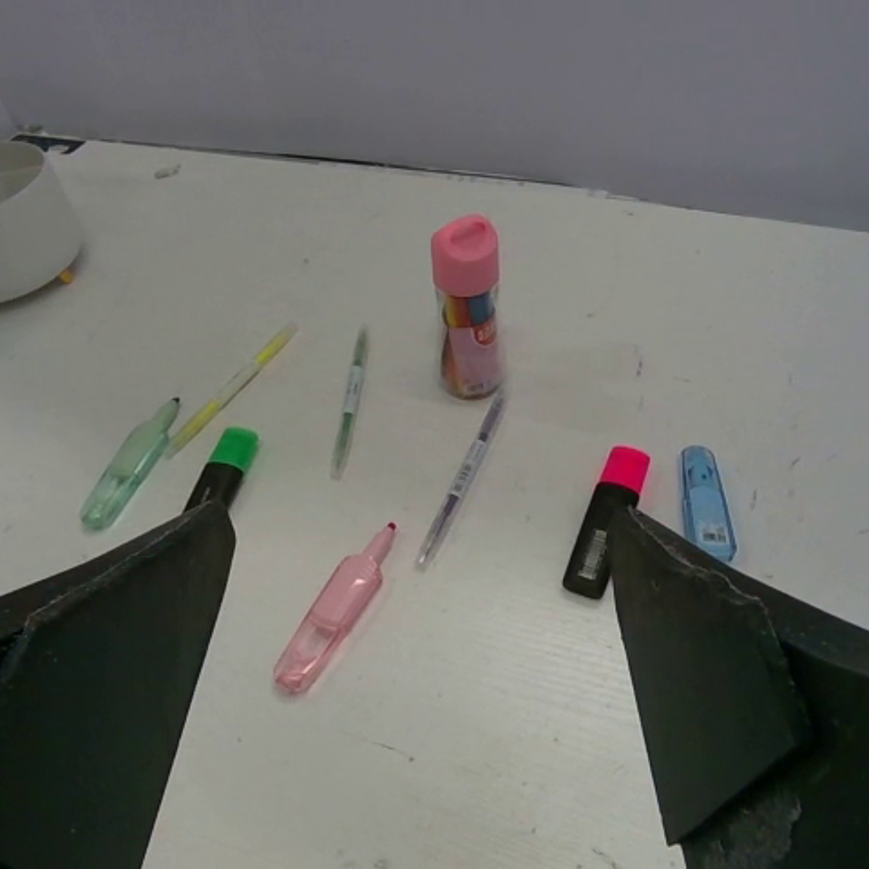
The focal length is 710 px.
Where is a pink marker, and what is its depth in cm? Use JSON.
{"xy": [357, 578], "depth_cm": 40.9}
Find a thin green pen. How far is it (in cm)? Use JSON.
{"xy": [357, 375], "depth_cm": 53.7}
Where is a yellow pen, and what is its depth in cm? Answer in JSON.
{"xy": [196, 424], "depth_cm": 51.4}
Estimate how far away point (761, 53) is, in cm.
58.6
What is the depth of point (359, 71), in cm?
72.9
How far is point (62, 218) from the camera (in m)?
0.630
